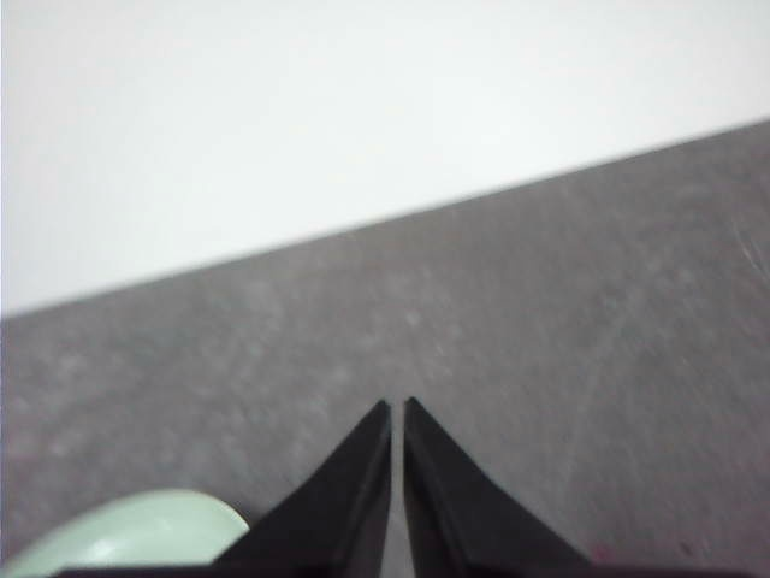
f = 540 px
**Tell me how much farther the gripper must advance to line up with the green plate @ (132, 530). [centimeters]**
The gripper's remaining advance to be level with the green plate @ (132, 530) is 15.8 centimeters.

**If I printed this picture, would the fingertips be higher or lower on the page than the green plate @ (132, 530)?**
In the picture, the fingertips appear higher than the green plate @ (132, 530).

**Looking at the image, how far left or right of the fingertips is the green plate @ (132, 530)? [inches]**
With respect to the gripper tips, the lateral displacement of the green plate @ (132, 530) is 6.4 inches to the left.

